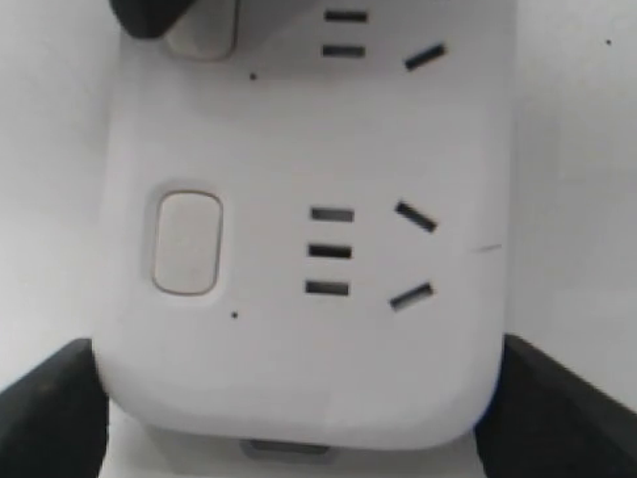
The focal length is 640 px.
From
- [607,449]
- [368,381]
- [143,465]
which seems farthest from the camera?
[143,465]

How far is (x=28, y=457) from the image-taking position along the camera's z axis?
3.34 inches

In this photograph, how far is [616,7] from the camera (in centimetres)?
14.5

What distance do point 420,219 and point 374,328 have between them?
20 mm

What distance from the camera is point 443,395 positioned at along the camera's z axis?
0.11 metres

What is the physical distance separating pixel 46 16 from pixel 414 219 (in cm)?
9.7

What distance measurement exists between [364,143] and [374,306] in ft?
0.09

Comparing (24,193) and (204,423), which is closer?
(204,423)

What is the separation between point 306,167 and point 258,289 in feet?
0.07

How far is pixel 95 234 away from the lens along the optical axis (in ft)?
0.46

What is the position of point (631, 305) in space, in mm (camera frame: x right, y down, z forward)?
(65, 14, 138)

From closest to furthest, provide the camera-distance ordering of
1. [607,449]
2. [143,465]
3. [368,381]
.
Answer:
[607,449], [368,381], [143,465]

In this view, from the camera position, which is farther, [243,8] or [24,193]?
[24,193]

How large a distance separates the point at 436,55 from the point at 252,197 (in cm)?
4.1

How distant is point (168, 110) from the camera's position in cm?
11.5

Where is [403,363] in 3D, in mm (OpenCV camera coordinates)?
(14, 21, 108)

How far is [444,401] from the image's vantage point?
10.8cm

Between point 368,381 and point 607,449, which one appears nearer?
point 607,449

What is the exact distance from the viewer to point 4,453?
78 millimetres

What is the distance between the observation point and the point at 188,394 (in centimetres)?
10.8

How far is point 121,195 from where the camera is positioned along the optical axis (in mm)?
113

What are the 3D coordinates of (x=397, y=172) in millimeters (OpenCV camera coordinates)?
(14, -11, 112)
